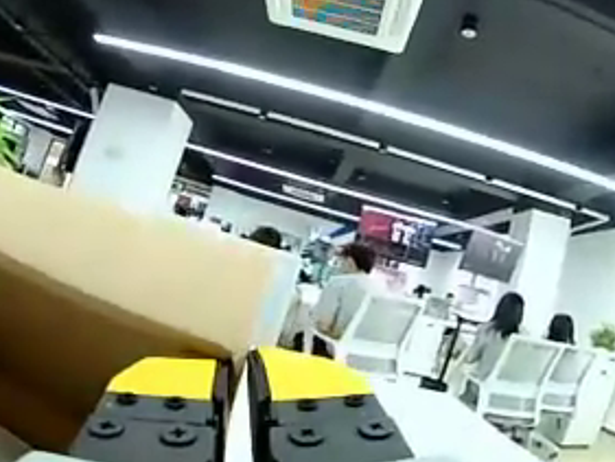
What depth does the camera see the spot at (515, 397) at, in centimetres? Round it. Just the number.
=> 256
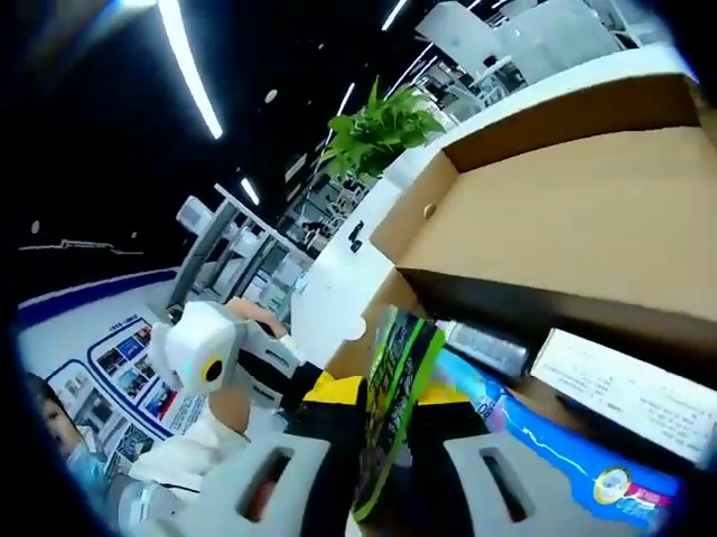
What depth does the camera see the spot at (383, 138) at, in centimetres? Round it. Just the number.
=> 54
